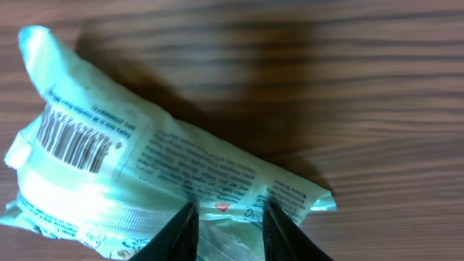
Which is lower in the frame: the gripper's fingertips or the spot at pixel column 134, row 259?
the spot at pixel column 134, row 259
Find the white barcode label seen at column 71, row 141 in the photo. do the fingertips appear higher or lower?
lower
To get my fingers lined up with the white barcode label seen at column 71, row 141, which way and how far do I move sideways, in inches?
left by 2.2
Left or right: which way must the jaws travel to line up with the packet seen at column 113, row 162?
left
